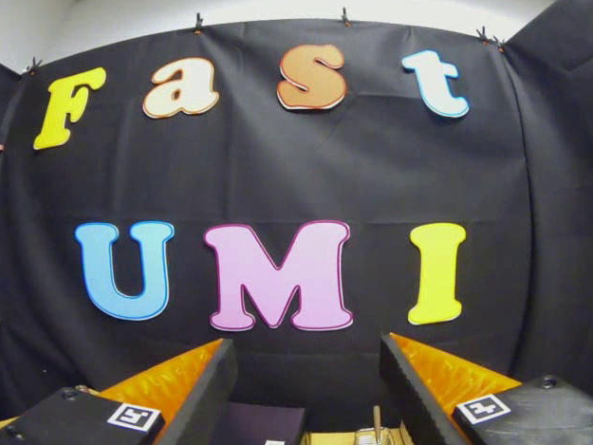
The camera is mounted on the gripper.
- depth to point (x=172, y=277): 74.7 centimeters
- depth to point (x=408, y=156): 76.9 centimeters
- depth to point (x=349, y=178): 76.4 centimeters
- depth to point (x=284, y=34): 81.3 centimeters
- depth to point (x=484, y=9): 92.3 centimeters
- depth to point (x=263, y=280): 73.8 centimeters
